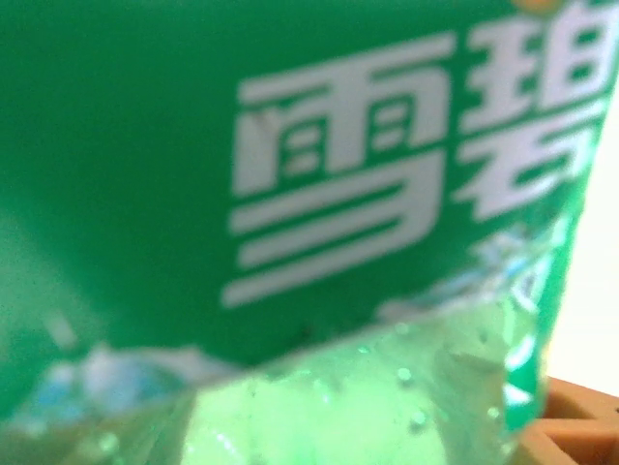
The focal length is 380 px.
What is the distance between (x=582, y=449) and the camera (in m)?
0.06

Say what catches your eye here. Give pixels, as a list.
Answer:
- green bottle (291, 145)
